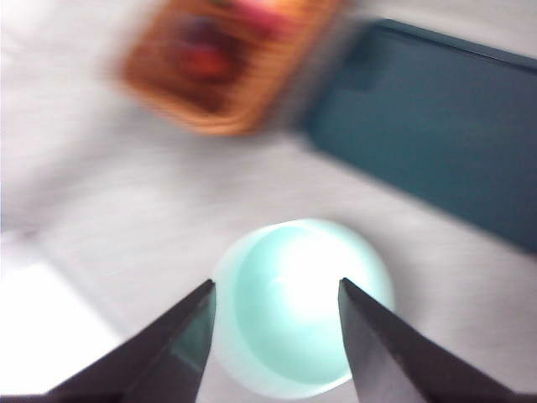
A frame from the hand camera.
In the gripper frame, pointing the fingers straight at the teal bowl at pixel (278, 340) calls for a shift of 0.1 inches right and 5.8 inches down.
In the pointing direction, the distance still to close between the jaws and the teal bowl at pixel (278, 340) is 5.7 inches.
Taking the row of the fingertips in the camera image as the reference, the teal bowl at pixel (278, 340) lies below it.
